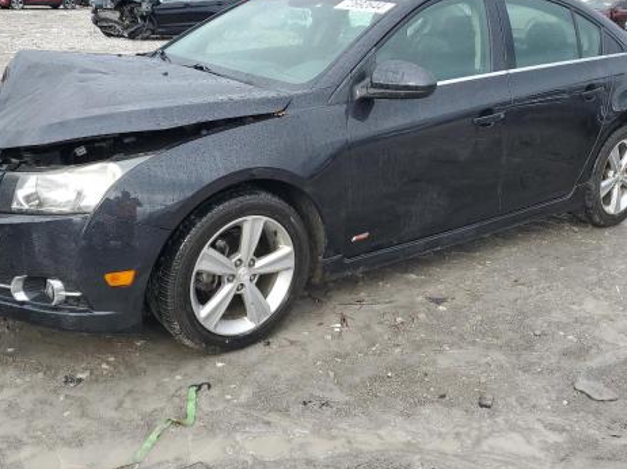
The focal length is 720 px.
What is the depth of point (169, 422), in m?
2.664
